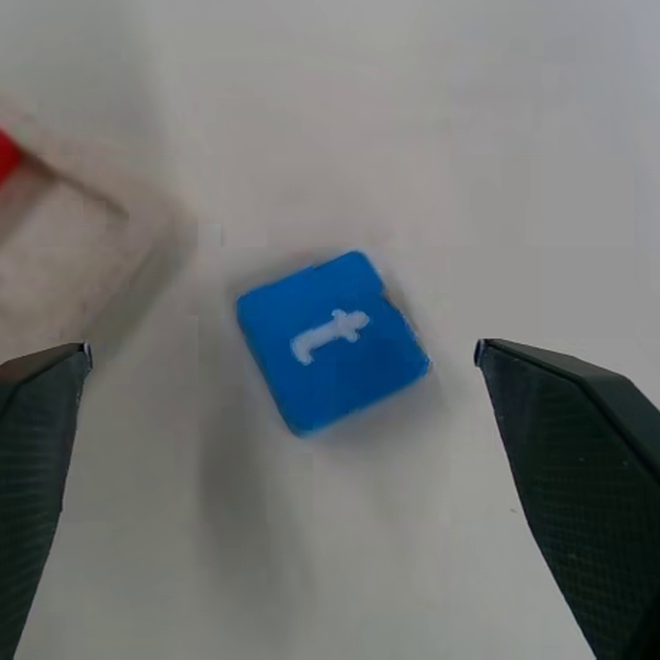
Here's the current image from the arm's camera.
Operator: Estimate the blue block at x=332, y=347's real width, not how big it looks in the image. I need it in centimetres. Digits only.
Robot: 3.4
